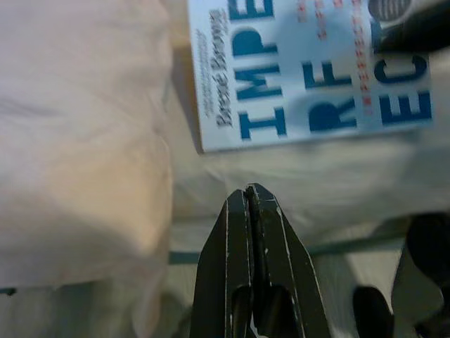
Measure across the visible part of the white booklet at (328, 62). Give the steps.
Physical size ≈ 17.8 cm
Edges: (194, 76), (410, 54)
Size in pixels = √((410 - 194)² + (76 - 54)²) = 217 px
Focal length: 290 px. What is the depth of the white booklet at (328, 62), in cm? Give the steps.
Distance = focal length · physical size / size in pixels = 290 · 17.8 / 217 = 23.8 cm
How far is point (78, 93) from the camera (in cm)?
16.0
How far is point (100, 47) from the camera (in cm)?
17.8
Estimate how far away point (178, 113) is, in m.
0.266
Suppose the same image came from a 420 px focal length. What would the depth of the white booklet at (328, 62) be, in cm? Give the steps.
Distance = focal length · physical size / size in pixels = 420 · 17.8 / 217 = 34.5 cm
